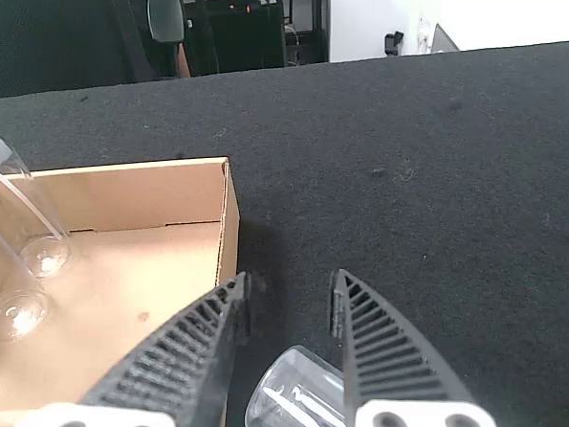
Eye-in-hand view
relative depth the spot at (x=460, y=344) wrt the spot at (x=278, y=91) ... -18.6 centimeters.
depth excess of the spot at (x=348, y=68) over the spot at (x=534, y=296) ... 18.9 centimeters.
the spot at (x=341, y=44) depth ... 173.0 centimeters.
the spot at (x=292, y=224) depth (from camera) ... 28.6 centimeters.
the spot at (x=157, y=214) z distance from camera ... 28.5 centimeters.
